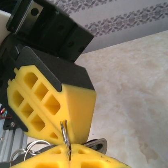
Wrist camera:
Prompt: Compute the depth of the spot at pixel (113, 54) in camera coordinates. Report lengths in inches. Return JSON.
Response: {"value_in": 26.9}

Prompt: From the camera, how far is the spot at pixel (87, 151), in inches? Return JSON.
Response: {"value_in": 3.1}

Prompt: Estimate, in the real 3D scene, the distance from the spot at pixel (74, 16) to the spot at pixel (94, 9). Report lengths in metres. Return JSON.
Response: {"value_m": 0.088}

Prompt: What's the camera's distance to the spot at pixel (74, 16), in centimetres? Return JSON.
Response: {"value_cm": 71.1}

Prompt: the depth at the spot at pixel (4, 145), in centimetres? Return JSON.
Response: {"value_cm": 41.4}

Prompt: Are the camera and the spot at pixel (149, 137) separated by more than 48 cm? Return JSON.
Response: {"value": false}

